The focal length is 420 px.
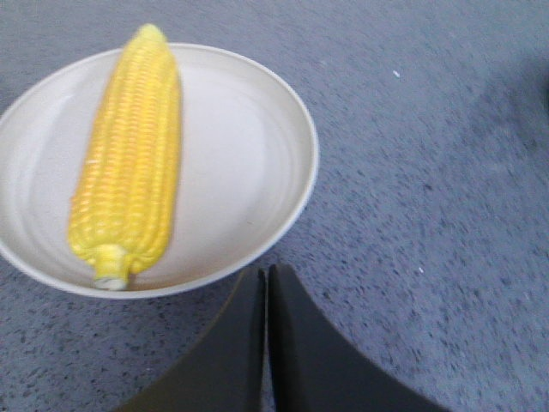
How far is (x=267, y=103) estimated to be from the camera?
283mm

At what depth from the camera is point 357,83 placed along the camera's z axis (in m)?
0.31

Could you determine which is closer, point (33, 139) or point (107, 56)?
point (33, 139)

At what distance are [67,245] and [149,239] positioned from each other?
50 millimetres

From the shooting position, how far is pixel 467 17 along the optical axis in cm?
36.7

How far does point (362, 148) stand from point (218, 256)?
0.12 m

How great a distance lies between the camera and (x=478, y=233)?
0.778 ft

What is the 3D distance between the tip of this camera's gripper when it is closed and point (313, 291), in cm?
10.1

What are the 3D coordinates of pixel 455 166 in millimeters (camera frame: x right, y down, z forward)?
(119, -12, 266)

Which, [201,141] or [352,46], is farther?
[352,46]

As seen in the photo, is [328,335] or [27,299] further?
[27,299]

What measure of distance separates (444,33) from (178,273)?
292 millimetres

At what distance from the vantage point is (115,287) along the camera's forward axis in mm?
193

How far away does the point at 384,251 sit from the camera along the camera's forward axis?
229mm

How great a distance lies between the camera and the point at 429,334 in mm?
203

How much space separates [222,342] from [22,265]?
158mm

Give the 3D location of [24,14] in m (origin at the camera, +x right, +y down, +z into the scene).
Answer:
(-0.208, -0.148, 0.367)

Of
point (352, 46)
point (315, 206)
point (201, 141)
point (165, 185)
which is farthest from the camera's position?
point (352, 46)

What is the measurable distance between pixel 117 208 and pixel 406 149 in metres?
0.18

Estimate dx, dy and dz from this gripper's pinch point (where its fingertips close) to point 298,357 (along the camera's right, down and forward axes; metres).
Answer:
(0.005, -0.001, -0.048)

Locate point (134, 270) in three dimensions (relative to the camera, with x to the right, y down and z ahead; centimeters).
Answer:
(-6.4, 4.2, 20.9)

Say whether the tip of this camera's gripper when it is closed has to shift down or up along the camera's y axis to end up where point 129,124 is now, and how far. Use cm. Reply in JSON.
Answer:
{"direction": "up", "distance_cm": 6.2}

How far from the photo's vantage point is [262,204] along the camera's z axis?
24.0 cm

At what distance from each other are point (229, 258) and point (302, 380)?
14.9 cm

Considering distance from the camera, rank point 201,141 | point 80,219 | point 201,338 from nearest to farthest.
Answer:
point 201,338 < point 80,219 < point 201,141

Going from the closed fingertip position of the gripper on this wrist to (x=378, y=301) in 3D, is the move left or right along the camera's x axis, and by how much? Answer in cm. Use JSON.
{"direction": "right", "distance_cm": 5.7}

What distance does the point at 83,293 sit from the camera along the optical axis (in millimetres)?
188
